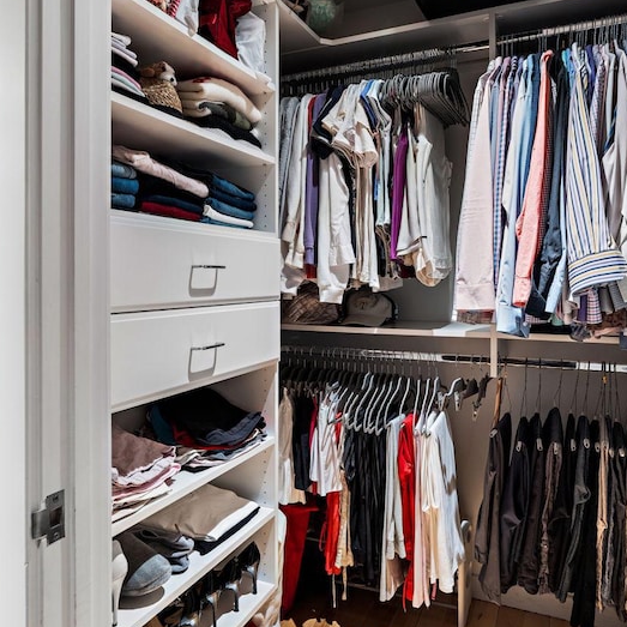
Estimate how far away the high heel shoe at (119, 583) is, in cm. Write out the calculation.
Edges: (117, 541), (116, 626)
Physical size across the line of sight ~ 17.6 cm
Apparent size = sqrt((117 - 116)**2 + (626 - 541)**2) = 85 px
Focal length ~ 540 px
Distance = focal length * physical size / apparent size = 540 * 17.6 / 85 = 111.8 cm
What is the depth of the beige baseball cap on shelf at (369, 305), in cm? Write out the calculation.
Edges: (342, 307), (396, 307)
Physical size across the line of sight ~ 20.3 cm
Apparent size = 396 - 342 = 54 px
Distance = focal length * physical size / apparent size = 540 * 20.3 / 54 = 203.0 cm
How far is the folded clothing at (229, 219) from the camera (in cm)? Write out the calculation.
Edges: (203, 211), (253, 223)
Physical size across the line of sight ~ 14.4 cm
Apparent size = sqrt((253 - 203)**2 + (223 - 211)**2) = 51 px
Distance = focal length * physical size / apparent size = 540 * 14.4 / 51 = 152.5 cm
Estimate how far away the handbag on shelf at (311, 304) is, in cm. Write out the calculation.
Edges: (282, 304), (339, 304)
Physical size across the line of sight ~ 21.9 cm
Apparent size = 339 - 282 = 57 px
Distance = focal length * physical size / apparent size = 540 * 21.9 / 57 = 207.5 cm
